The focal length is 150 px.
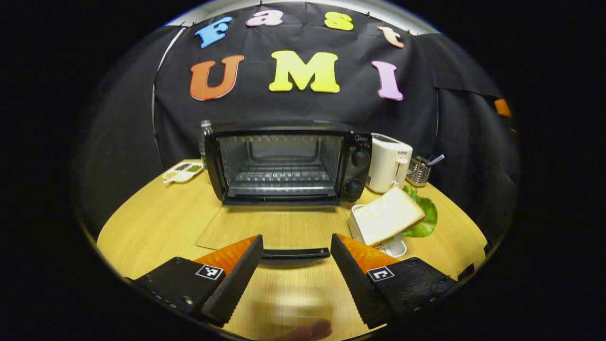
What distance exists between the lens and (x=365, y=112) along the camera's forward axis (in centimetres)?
63.8

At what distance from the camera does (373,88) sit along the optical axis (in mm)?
581

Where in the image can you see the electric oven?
(289, 163)

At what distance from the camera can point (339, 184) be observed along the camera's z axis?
30.2 centimetres

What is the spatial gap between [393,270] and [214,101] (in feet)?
2.724

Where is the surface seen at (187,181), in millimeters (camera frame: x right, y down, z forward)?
(-381, 28, 406)

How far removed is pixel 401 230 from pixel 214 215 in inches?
13.83

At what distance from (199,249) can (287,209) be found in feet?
0.687

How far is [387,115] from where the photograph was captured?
2.083 feet

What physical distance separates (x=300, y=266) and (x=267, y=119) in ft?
2.127

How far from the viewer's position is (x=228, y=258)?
0.282 ft

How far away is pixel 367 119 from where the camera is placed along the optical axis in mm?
651

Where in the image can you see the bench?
(156, 213)

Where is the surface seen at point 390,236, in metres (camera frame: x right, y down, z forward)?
(0.125, 0.098, 0.166)

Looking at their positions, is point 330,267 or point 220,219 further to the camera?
point 220,219

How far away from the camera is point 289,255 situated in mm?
175

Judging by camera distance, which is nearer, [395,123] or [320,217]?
[320,217]

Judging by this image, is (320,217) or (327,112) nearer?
(320,217)

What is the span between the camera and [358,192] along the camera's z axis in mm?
301
